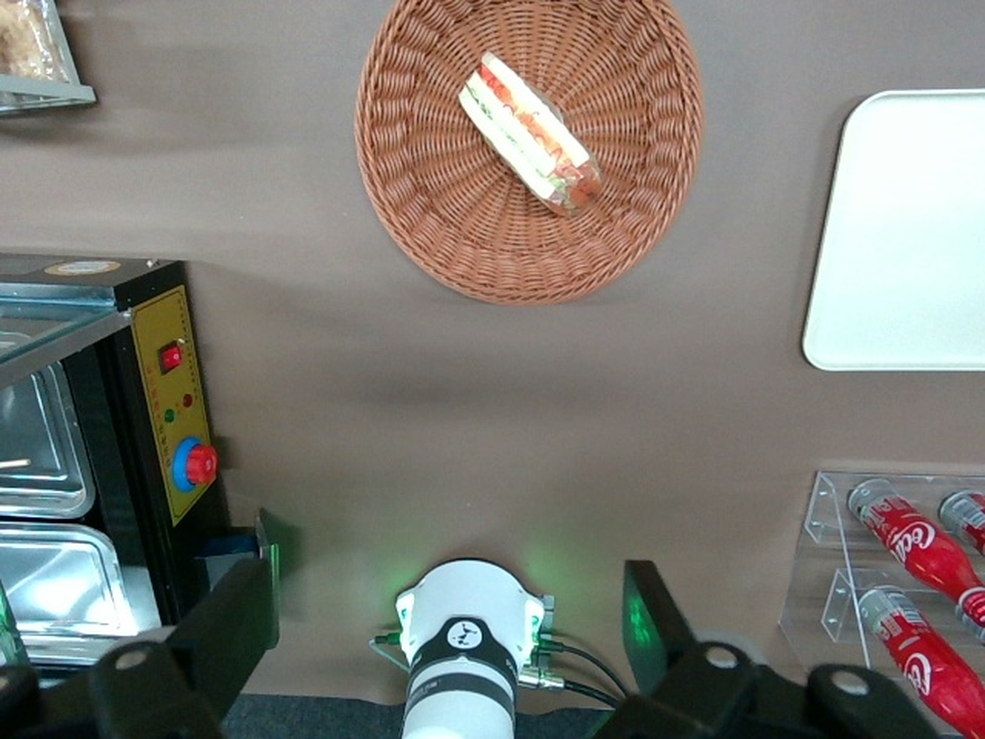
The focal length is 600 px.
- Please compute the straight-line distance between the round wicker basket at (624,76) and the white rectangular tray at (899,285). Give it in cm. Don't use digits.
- thirty-five centimetres
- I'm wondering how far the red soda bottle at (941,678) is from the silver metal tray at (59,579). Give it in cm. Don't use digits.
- eighty-six centimetres
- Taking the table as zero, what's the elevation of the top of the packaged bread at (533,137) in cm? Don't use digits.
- thirteen centimetres
